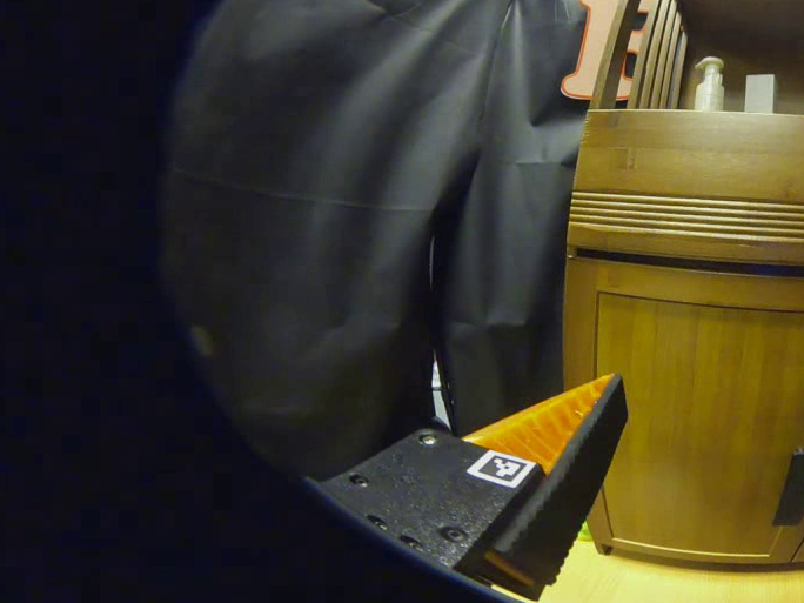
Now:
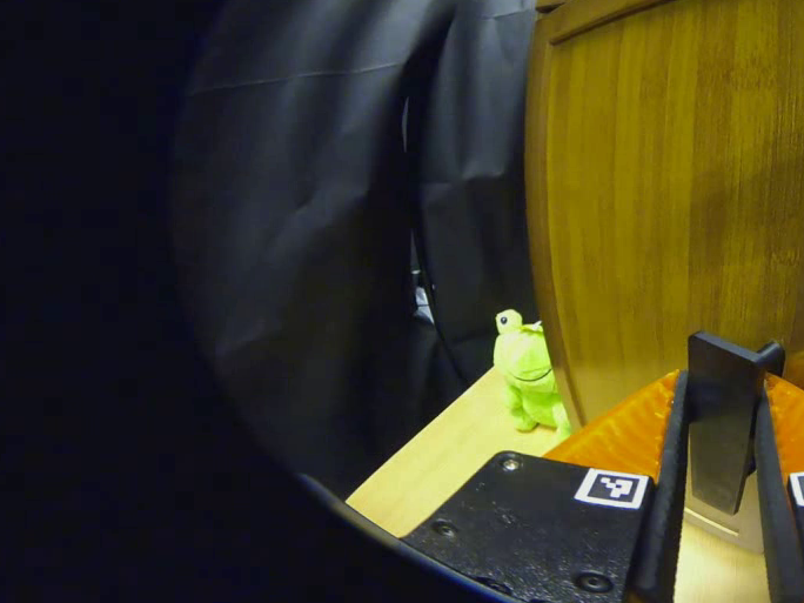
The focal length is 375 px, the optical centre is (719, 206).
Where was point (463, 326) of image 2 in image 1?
hidden
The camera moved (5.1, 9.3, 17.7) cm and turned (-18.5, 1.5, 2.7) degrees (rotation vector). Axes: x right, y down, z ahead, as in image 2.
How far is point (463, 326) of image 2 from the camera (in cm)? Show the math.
Match in image 1: hidden, so can't triangulate
Estimated depth ≈ 22.1 cm
